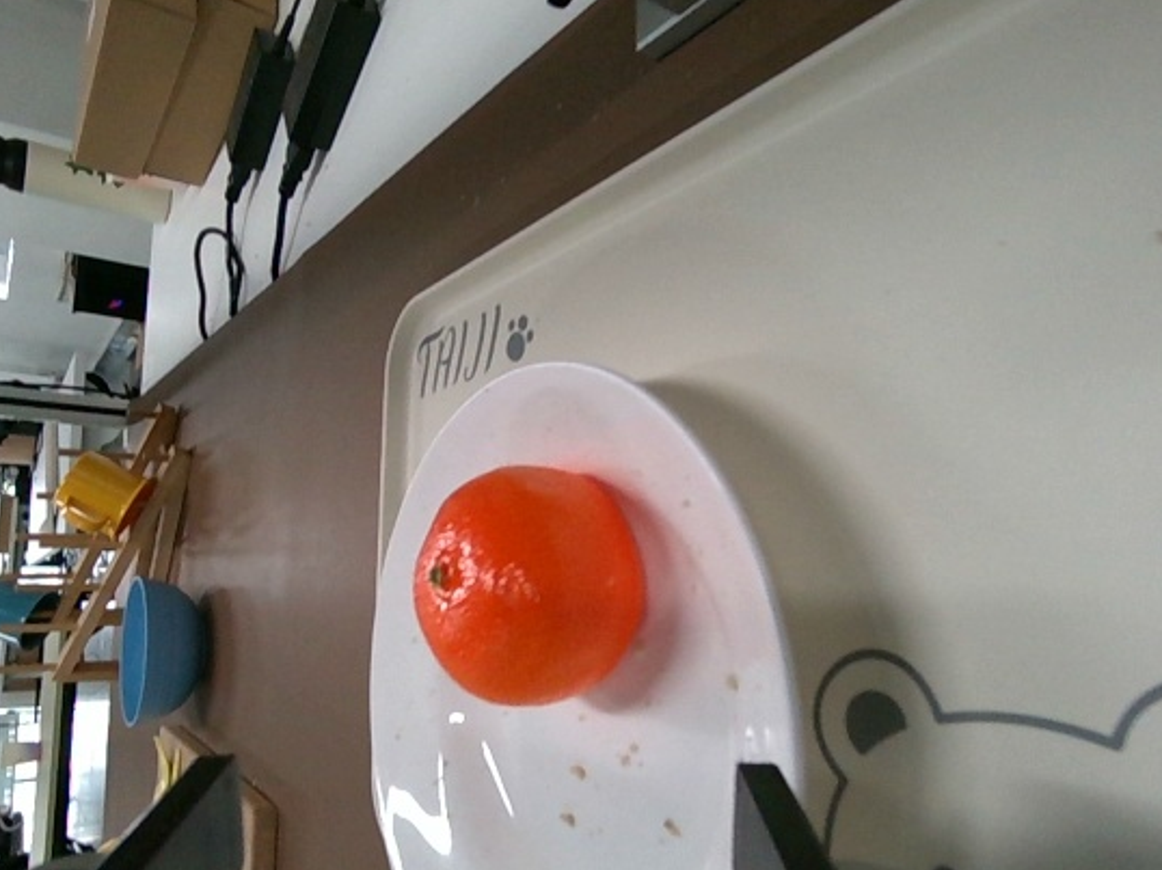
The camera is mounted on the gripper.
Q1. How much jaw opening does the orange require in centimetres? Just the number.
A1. 7.1

